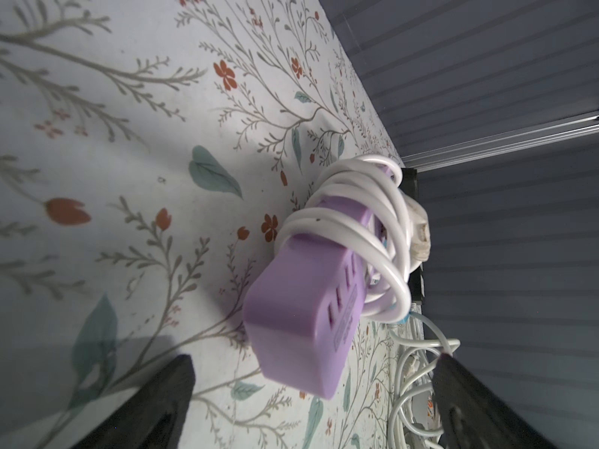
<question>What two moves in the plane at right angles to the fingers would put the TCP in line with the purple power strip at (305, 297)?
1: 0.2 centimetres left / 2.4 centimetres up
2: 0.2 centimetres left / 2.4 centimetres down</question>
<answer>1: 0.2 centimetres left / 2.4 centimetres up</answer>
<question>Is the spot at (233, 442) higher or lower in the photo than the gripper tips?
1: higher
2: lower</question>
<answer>2: lower</answer>
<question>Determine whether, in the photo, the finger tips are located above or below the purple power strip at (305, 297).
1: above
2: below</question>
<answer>2: below</answer>
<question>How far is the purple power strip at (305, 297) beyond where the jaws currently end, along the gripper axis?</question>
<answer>0.9 centimetres</answer>
